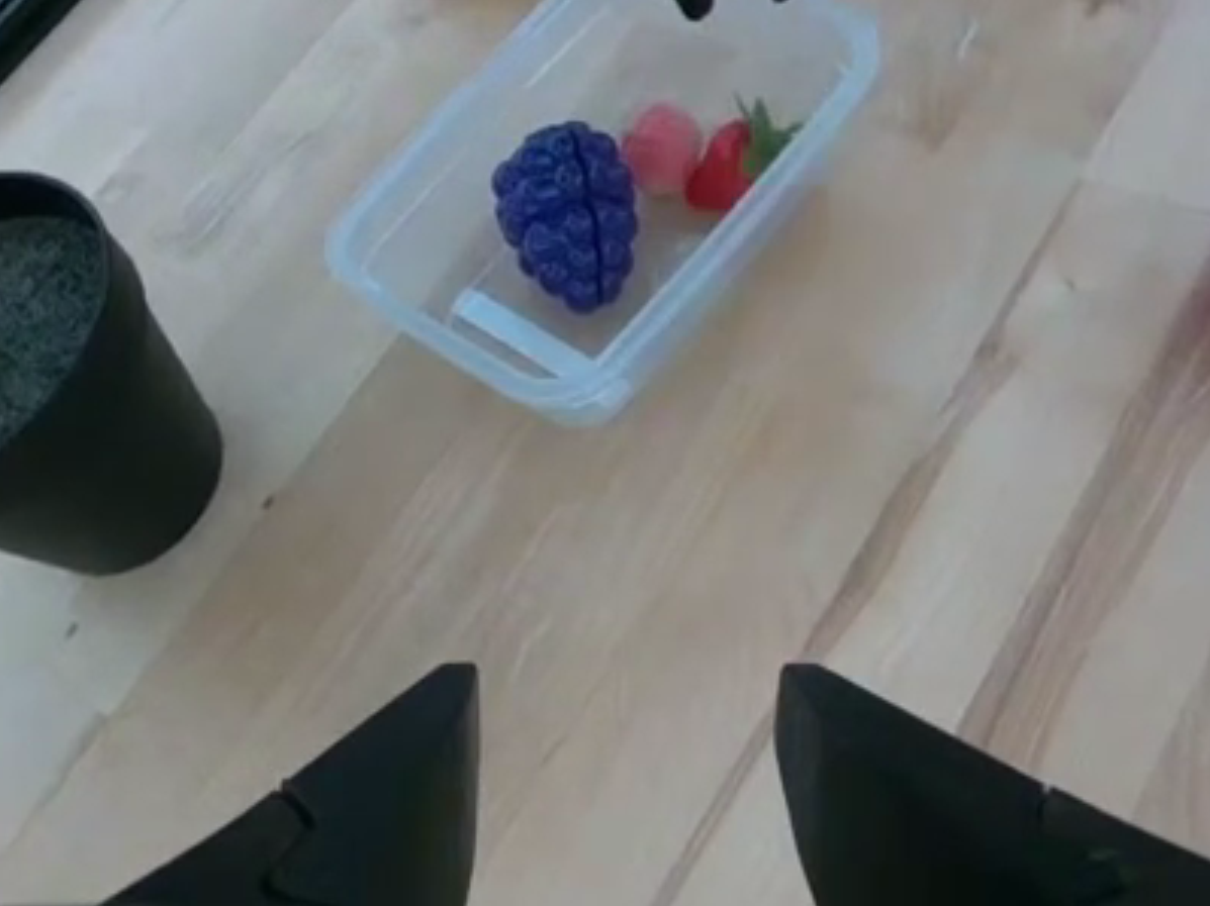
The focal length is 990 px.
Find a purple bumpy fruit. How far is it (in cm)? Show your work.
Location: (568, 198)
Opposite edges: (537, 134), (608, 305)
Size in pixels = sqrt((608 - 537)^2 + (305 - 134)^2) = 185 px
True size ≈ 6.1 cm
Distance from the camera = focal length * true size / size in pixels = 990 * 6.1 / 185 = 32.6 cm
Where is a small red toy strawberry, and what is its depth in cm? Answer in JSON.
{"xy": [741, 146], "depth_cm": 33.5}
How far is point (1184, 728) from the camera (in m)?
0.26
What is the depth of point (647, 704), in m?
0.29
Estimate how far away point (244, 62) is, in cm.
46.0
